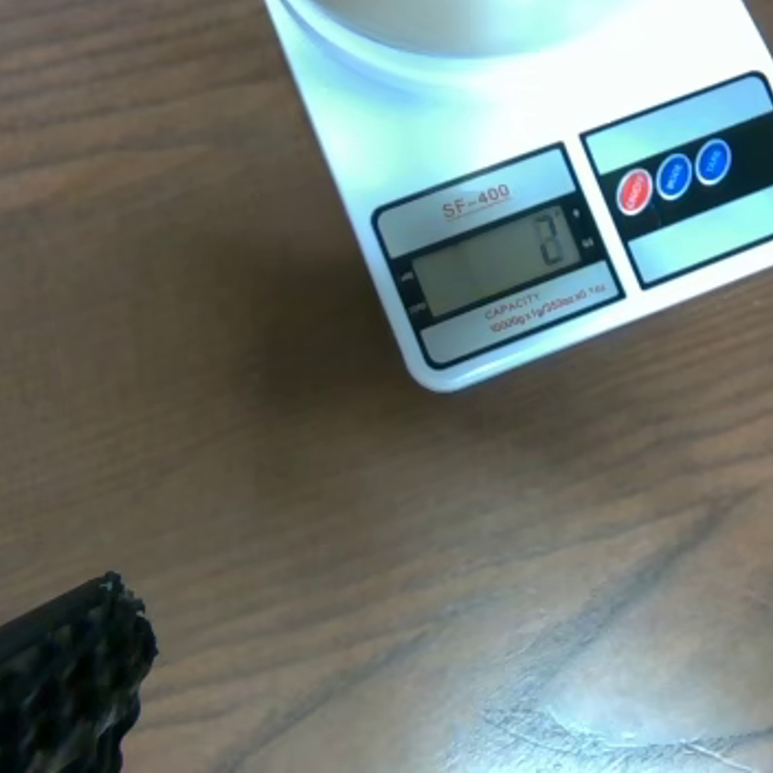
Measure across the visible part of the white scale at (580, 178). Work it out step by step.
Actual size ≈ 14.9 cm
Edges: (342, 193), (755, 33)
Size in the image = √((755 - 342)² + (193 - 33)²) = 443 px
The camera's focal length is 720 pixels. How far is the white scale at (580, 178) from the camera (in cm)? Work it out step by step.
Distance from the camera = focal length · actual size / size in the image = 720 · 14.9 / 443 = 24.2 cm
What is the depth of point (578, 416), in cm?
23.7
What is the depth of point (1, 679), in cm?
7.2
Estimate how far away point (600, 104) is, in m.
0.234
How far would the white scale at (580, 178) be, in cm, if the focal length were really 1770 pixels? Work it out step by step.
Distance from the camera = focal length · actual size / size in the image = 1770 · 14.9 / 443 = 59.5 cm
